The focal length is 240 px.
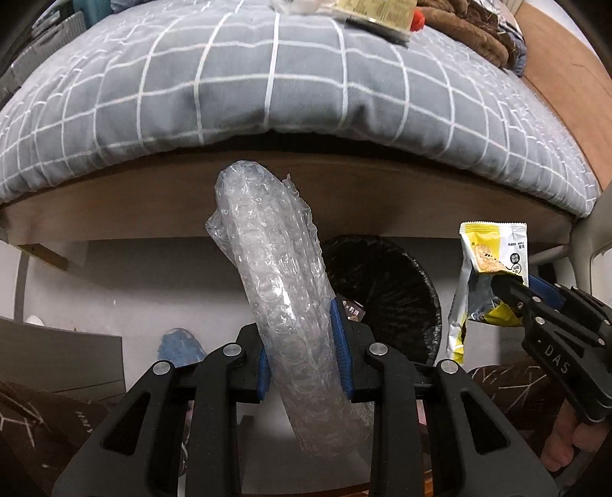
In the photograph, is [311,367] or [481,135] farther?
[481,135]

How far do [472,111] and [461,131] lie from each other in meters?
0.03

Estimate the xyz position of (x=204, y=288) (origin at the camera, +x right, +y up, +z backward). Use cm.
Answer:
(-25.1, -9.5, -54.8)

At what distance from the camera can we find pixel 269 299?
87 mm

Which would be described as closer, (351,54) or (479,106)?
(351,54)

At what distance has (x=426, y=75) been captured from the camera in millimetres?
133

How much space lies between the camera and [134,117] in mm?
117

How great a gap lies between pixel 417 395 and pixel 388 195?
0.779ft

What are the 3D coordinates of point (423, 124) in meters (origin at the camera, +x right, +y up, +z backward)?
(0.090, 0.096, -0.143)

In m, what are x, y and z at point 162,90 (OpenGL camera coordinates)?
(-0.098, 0.111, -0.112)

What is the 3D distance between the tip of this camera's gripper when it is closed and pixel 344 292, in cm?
36.3

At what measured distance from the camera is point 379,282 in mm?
433

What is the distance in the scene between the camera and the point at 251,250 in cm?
9.1

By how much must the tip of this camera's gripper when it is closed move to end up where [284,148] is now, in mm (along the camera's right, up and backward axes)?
(-18, 126, -66)

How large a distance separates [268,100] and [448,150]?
0.15m

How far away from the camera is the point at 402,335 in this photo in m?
0.40

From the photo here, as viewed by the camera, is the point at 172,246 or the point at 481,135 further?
the point at 172,246

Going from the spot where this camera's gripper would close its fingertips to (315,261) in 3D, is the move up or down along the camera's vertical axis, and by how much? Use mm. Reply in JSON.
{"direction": "up", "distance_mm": 30}

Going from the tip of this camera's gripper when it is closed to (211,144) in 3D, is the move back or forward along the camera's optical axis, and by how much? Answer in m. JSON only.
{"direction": "forward", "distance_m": 0.053}

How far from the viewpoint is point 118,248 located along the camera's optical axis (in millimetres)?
546

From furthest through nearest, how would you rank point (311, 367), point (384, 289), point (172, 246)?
1. point (172, 246)
2. point (384, 289)
3. point (311, 367)

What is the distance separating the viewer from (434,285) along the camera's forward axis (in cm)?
63.4

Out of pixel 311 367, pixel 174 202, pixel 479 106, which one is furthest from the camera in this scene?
pixel 174 202

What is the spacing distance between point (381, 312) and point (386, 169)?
13.01 inches

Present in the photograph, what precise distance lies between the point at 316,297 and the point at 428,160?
21.0 centimetres

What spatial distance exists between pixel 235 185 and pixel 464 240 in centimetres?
15.1

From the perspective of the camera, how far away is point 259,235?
0.09 meters
